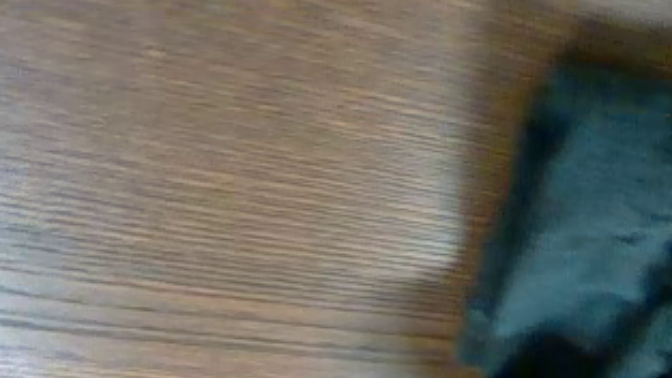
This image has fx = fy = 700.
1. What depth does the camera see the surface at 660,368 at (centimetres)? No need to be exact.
20cm.
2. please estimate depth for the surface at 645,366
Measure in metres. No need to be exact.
The camera is 0.19m from the surface at 645,366.
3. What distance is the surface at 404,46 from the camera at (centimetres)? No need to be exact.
The depth is 18cm.
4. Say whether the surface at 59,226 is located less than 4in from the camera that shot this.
no
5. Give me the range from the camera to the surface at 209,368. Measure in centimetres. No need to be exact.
It's about 22cm away.
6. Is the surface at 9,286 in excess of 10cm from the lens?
yes
